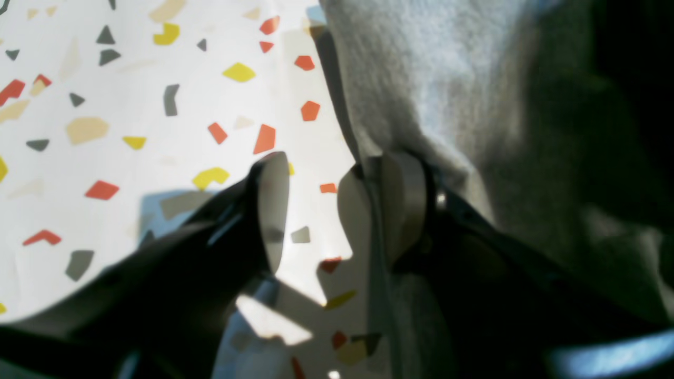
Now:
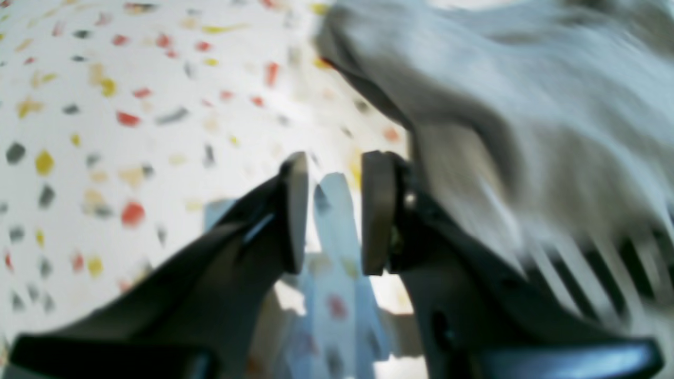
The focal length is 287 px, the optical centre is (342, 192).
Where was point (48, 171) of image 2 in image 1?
out of view
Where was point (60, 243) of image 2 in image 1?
out of view
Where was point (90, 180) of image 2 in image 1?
out of view
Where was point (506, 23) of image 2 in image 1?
out of view
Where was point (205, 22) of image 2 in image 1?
out of view
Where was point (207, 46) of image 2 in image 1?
out of view
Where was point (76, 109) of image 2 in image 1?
out of view
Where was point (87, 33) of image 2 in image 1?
out of view
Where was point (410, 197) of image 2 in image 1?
on the gripper
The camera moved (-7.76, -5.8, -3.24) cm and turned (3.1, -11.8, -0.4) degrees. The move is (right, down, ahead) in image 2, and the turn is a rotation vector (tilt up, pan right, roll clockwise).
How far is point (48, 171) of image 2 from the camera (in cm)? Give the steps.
Match in image 1: out of view, so can't triangulate
Depth by eye ~ 15.0 cm
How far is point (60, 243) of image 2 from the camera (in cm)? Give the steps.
Match in image 1: out of view, so can't triangulate
Depth by eye ~ 14.0 cm
